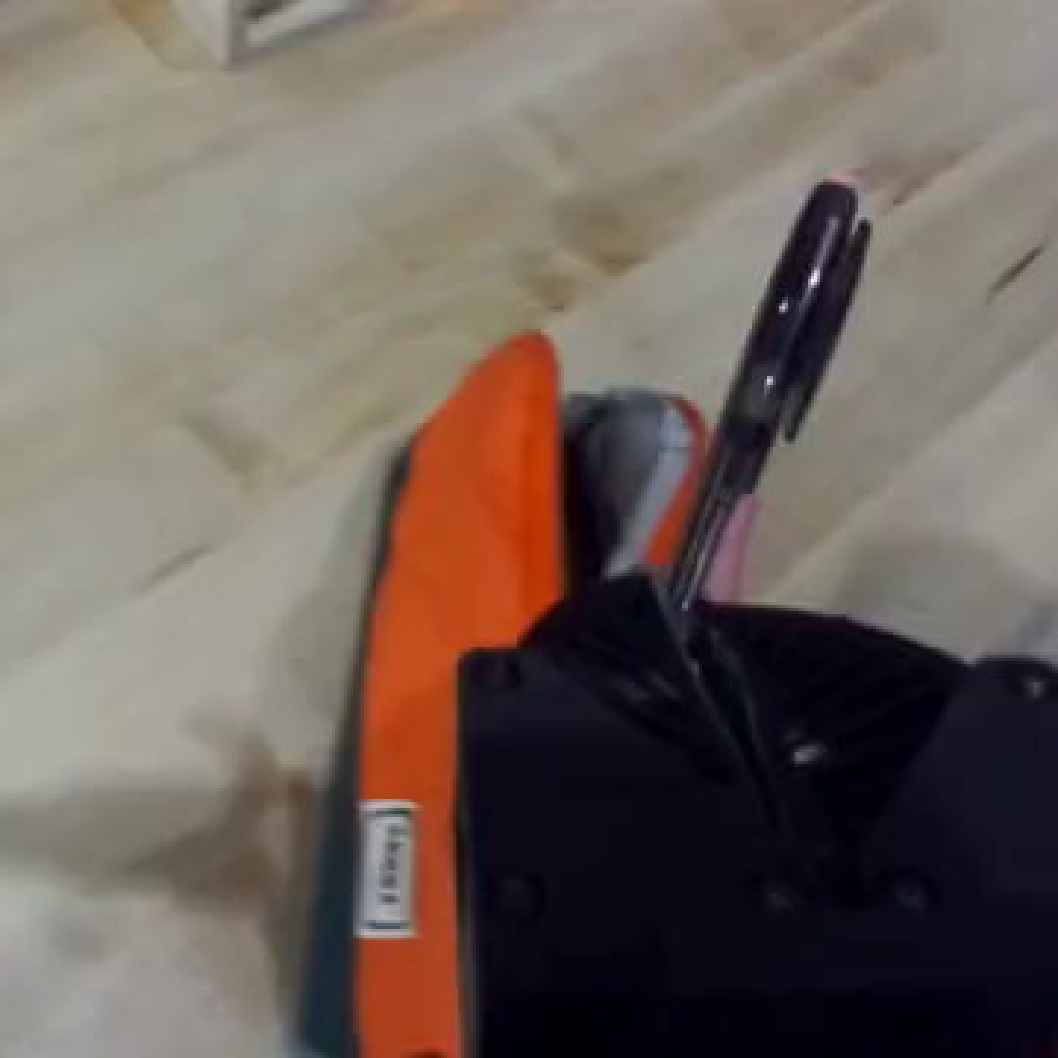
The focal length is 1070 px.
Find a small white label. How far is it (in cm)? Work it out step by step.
Pixel: (383, 894)
Opposite edges: (386, 800), (386, 936)
Size in the image = 936 - 800 = 136 px
Physical size ≈ 3.6 cm
Depth = focal length · physical size / size in the image = 1070 · 3.6 / 136 = 28.3 cm
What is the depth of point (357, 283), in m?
0.421
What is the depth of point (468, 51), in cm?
47.7
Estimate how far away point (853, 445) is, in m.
0.446
